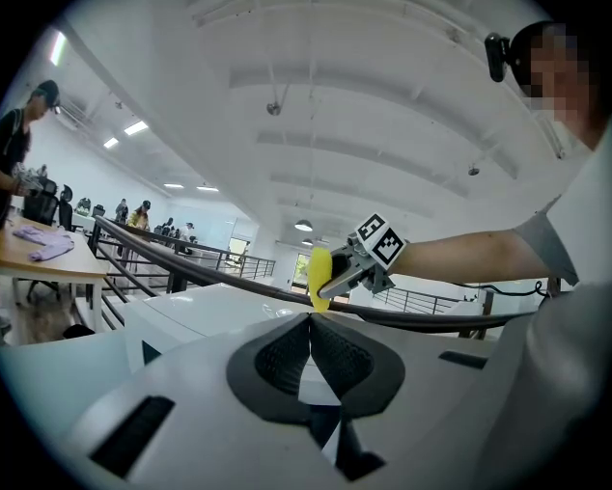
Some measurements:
Distance of the surface at (415, 196) from the lens? In m, please. Answer: 3.48 metres
The surface at (285, 206) or the surface at (237, 173), farther from camera? Answer: the surface at (285, 206)
Would the surface at (365, 208) be more than 3.5 metres from the camera in this shot? Reply YES or NO. Answer: YES
Relative to the camera, is the surface at (198, 128) nearer than the surface at (405, 173)? Reply YES or NO. Answer: YES
In this image, is the surface at (268, 161) over 1.9 metres away from the camera? Reply YES or NO. Answer: YES
How far off is the surface at (198, 128) from the surface at (405, 173)? In m, please. Answer: 4.24 metres
Compute the norm of the vector from the surface at (285, 206) to the surface at (365, 208). In m, please. Answer: 3.09 metres
